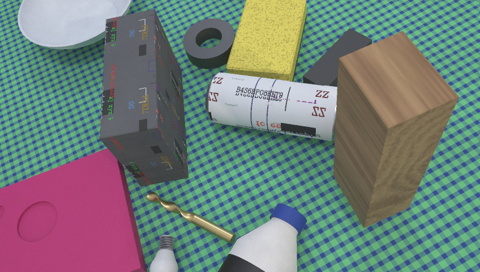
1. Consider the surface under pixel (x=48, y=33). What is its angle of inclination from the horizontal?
about 39°
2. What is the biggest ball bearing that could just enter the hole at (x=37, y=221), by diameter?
about 1.7 inches
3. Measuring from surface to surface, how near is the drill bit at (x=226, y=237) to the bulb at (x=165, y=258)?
about 0.8 inches
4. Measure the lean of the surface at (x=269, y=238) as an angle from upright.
about 61°
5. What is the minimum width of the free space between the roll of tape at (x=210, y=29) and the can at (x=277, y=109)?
about 1.5 inches
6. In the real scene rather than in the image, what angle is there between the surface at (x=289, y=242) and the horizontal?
about 51°
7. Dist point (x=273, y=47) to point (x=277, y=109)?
about 3.7 inches
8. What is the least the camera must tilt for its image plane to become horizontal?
about 32°
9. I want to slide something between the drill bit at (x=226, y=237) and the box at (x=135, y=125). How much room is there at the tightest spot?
about 0.4 inches
